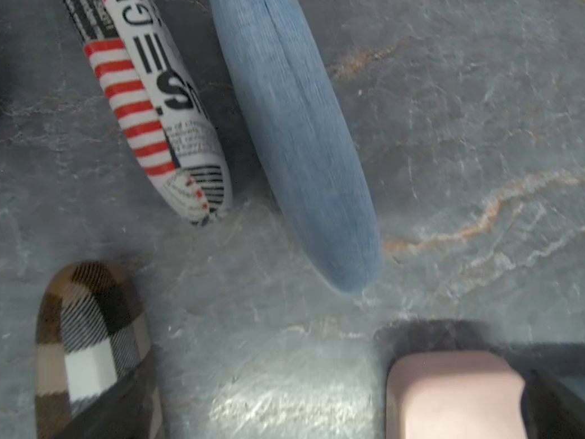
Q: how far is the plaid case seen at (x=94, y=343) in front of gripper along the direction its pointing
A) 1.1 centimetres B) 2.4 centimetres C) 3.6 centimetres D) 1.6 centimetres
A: C
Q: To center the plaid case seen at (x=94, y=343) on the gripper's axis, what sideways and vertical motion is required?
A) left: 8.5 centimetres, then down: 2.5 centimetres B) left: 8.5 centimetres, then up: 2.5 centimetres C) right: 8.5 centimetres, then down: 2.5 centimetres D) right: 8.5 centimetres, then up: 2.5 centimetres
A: A
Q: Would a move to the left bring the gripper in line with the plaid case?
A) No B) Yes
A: B
